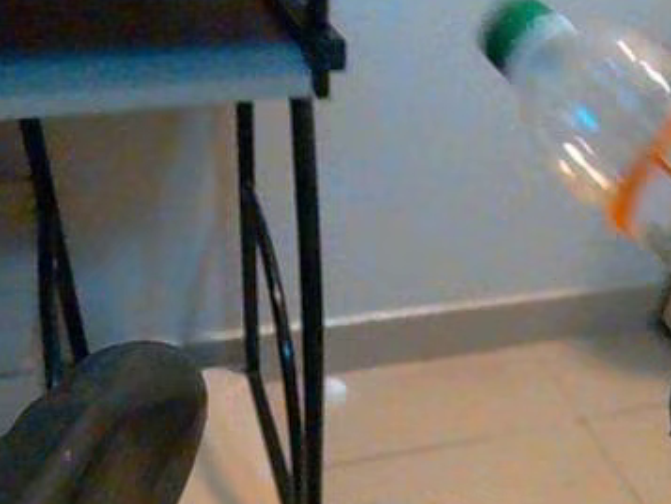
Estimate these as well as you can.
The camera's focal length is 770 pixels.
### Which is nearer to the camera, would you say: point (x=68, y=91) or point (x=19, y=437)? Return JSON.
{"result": "point (x=19, y=437)"}

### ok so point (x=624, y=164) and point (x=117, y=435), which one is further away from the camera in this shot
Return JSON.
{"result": "point (x=624, y=164)"}

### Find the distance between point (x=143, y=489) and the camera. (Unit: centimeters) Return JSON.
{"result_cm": 7.9}

